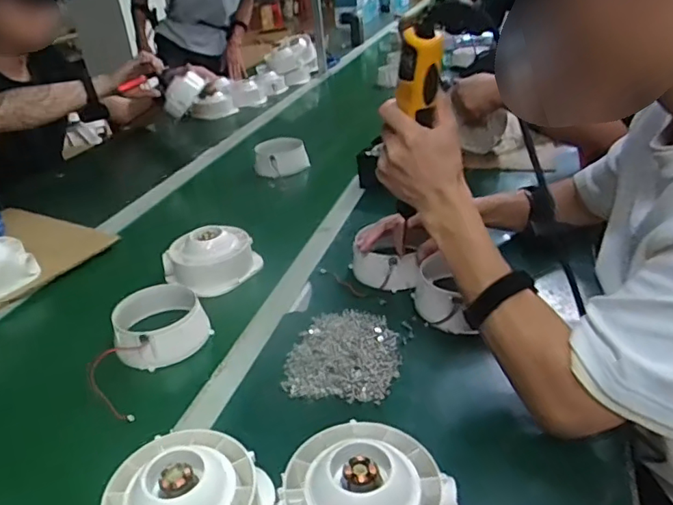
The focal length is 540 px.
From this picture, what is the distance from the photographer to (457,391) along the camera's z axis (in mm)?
581

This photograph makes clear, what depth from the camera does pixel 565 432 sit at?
49.5 centimetres

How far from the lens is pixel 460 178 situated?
0.558 meters

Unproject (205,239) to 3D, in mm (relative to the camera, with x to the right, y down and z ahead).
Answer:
(-206, -21, 838)

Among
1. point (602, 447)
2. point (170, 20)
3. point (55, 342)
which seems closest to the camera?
point (602, 447)

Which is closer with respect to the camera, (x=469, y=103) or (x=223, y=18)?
(x=469, y=103)

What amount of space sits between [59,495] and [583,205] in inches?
34.75

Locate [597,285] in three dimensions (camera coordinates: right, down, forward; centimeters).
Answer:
(34.2, 4.4, 74.1)

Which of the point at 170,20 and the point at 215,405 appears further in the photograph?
the point at 170,20

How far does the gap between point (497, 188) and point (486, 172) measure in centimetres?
3.9

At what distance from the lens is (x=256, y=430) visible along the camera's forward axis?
0.562 metres

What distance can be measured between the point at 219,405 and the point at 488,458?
0.280 meters

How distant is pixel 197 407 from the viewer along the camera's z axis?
59.4 centimetres

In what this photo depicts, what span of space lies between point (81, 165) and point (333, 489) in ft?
4.664

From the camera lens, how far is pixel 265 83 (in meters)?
1.823

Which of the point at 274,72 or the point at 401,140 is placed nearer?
the point at 401,140

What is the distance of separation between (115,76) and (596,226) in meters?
1.049

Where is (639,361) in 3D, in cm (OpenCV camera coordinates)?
(24.4, 8.8, 45.8)

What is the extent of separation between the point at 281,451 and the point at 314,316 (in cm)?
21.7

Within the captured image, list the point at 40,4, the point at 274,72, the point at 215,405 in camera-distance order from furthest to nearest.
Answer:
1. the point at 274,72
2. the point at 40,4
3. the point at 215,405

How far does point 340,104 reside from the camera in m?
2.133

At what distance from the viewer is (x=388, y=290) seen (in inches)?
30.28

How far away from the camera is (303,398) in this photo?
1.959 ft
